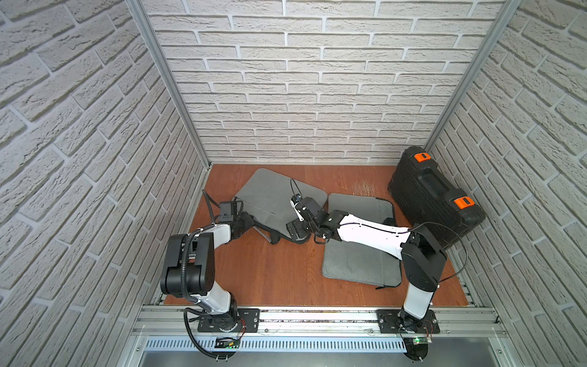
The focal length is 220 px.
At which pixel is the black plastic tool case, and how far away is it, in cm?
(419, 189), 87.7 cm
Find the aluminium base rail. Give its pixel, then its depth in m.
(276, 321), 0.765 m
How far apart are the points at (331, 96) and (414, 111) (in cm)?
39.8
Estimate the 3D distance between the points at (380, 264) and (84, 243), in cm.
90.9
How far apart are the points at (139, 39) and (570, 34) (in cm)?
124.3
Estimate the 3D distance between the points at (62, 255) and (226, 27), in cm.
80.7
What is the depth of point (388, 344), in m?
0.72
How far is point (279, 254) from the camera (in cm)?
90.8
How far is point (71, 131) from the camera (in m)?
0.52
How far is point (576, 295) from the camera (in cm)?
54.5
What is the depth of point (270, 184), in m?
1.10
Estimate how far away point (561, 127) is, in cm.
56.8
